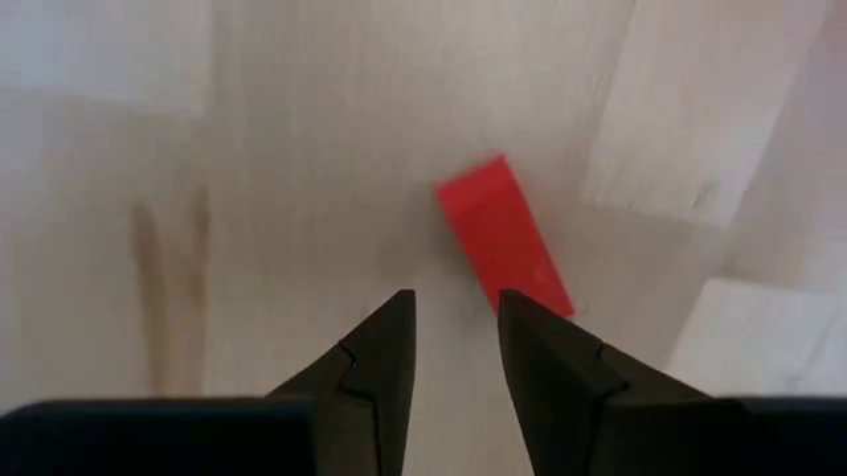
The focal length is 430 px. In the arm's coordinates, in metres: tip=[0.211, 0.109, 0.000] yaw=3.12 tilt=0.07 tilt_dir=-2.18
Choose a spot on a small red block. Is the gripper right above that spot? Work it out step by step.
Small red block: at (504, 237)
Spot straight below the gripper: (458, 289)
Offset right in the picture: about 0.011 m
Offset up in the picture: about 0.017 m
Picture right, in the arm's axes = (cos(yaw), sin(yaw)) = (cos(3.12), sin(3.12)) = (-1.000, 0.022)
Picture up, in the arm's axes = (-sin(yaw), cos(yaw)) = (-0.022, -1.000)
Move = offset right * picture right + offset up * picture up = 0.011 * (-1.000, 0.022) + 0.017 * (-0.022, -1.000) = (-0.011, -0.017) m
Goal = tip + move = (0.211, 0.109) + (-0.011, -0.017) = (0.200, 0.092) m
Length of the move = sqrt((-0.011)^2 + (-0.017)^2) = 0.02025 m
Lined up (within 0.02 m)? 0.02025 >= 0.02, so no
